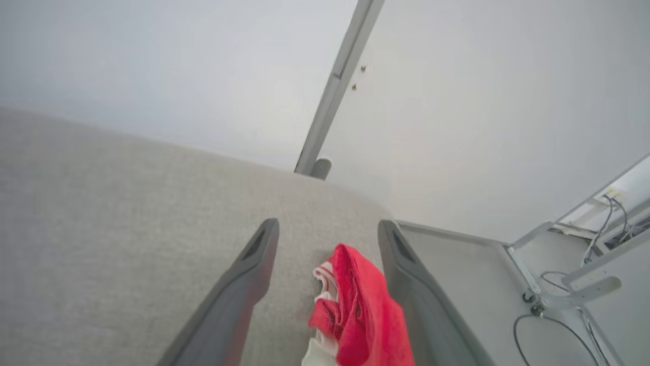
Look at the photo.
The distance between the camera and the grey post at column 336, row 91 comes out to 0.55 m.
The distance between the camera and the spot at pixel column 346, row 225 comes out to 0.35 m.
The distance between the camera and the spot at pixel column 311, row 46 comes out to 0.42 m.
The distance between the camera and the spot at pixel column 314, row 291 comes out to 0.25 m.
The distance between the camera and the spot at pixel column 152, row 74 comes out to 0.40 m.
